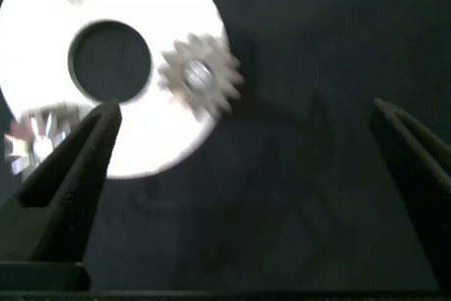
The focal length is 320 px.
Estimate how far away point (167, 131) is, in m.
0.196
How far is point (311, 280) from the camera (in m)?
0.226
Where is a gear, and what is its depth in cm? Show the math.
Pixel: (201, 74)
Edge pixels: (175, 49), (232, 97)
Size in the image = √((232 - 175)² + (97 - 49)²) = 75 px
Real size ≈ 3.9 cm
Distance = focal length · real size / size in the image = 320 · 3.9 / 75 = 16.6 cm
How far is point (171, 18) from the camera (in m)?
0.181
